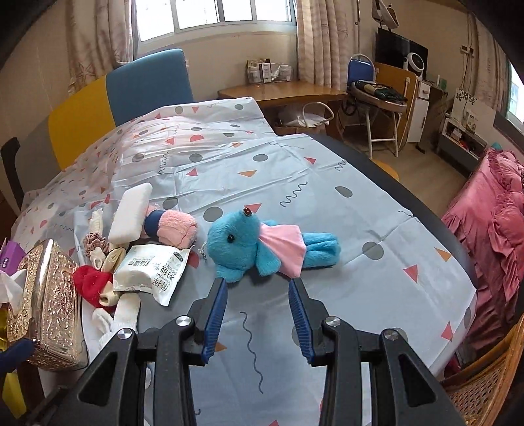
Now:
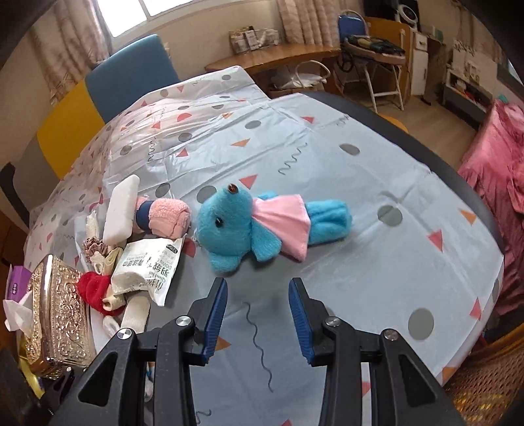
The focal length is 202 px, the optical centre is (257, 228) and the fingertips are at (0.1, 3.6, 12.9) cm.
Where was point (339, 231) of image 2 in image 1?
[329, 259]
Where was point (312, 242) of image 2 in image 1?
[305, 266]
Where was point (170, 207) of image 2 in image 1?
[181, 219]
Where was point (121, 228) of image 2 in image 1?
[130, 230]
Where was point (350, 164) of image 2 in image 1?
[343, 205]
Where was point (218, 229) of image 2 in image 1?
[229, 244]
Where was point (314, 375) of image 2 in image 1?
[301, 380]
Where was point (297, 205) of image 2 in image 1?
[295, 233]
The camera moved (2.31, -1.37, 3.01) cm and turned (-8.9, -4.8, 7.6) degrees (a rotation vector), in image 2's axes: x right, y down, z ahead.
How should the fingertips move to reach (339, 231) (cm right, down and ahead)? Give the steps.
Same point in image 1: (329, 259)
Lens distortion: too large to triangulate
Depth by eye ≈ 18.1 cm
Right of the camera ≈ 7.8 cm
Down from the camera ≈ 0.2 cm
Offset = (right, down, depth) - fingertips = (7.8, 0.2, 18.1) - (0.1, 3.6, 12.9) = (7.7, -3.4, 5.2) cm
Would closing now pinch that exact spot? no
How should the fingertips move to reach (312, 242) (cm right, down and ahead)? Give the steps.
Same point in image 1: (305, 266)
Lens distortion: small
With the camera's turn undone = (305, 266) rotated by (8.9, 4.8, -7.6) degrees = (325, 227)
Shift in y = 227 - 242 = -15 px
Pixels from centre = 227 - 228 = -1 px
Depth = (focal length * move down - pixels from centre * move ahead) / shift = (202 * (-1.37) - (-1) * 3.01) / (-15) = (-276.74 - (-3.01)) / (-15) = -273.73 / (-15) = 18.2 cm
Right of the camera ≈ 5.2 cm
Down from the camera ≈ 1.3 cm
Offset = (right, down, depth) - fingertips = (5.2, 1.3, 18.2) - (0.1, 3.6, 12.9) = (5.1, -2.3, 5.3) cm
Would closing now pinch that exact spot? no
